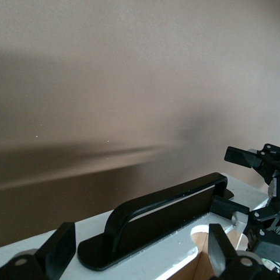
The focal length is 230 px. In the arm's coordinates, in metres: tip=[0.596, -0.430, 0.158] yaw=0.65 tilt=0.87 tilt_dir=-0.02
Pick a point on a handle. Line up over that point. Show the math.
Handle: pixel (160, 204)
Where the gripper would land: (55, 143)
Offset right in the image ~ 0.037 m
Offset up in the image ~ -0.023 m
Image right, in the arm's axes = (cos(yaw), sin(yaw)) = (cos(0.65), sin(0.65)) = (0.796, 0.605)
Image up, in the arm's axes = (-sin(yaw), cos(yaw)) = (-0.605, 0.796)
Move = offset right * image right + offset up * image up = 0.037 * (0.796, 0.605) + (-0.023) * (-0.605, 0.796) = (0.043, 0.004) m
Goal = tip + move = (0.596, -0.430) + (0.043, 0.004) = (0.639, -0.426) m
Length of the move = sqrt(0.043**2 + 0.004**2) = 0.043 m
Lined up to begin with (within 0.02 m)? 0.043 >= 0.02, so no
